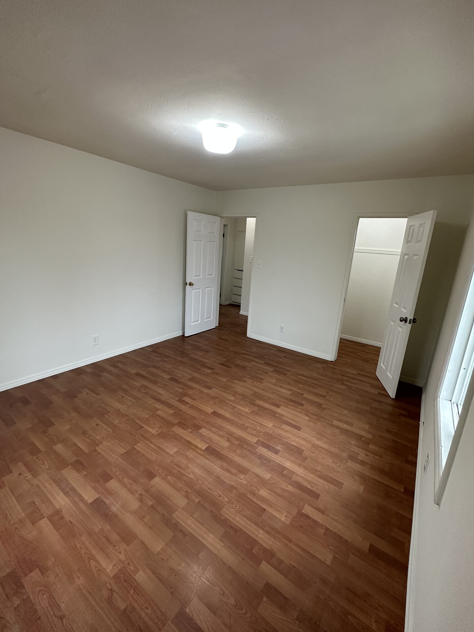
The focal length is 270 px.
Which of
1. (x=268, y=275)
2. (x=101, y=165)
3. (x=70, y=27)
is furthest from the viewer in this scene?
(x=268, y=275)

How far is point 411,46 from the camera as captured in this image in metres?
1.05

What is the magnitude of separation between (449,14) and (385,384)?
10.2 ft

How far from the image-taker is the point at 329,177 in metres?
3.14

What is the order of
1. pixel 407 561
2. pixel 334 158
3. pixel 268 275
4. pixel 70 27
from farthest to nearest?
pixel 268 275, pixel 334 158, pixel 407 561, pixel 70 27

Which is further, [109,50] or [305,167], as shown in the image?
[305,167]

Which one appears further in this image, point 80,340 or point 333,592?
point 80,340

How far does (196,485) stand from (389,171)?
334 centimetres

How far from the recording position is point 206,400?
273cm

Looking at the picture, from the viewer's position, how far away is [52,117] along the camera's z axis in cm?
196

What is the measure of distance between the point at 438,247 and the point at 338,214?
119 centimetres

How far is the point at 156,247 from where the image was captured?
3763 mm

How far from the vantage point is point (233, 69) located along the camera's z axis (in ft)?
4.15

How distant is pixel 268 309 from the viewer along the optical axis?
430 centimetres

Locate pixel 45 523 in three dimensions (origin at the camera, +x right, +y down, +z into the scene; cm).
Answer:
(-106, 115, 151)

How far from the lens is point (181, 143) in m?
2.29

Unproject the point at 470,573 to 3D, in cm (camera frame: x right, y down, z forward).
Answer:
(56, 62, 64)

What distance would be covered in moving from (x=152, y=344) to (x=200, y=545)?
292 centimetres

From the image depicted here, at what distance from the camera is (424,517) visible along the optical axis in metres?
1.38

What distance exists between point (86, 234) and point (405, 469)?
3.73 m

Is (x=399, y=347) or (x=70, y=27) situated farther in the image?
(x=399, y=347)

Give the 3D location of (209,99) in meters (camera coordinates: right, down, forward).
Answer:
(-0.16, -1.29, 1.55)

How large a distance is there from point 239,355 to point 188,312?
116 cm
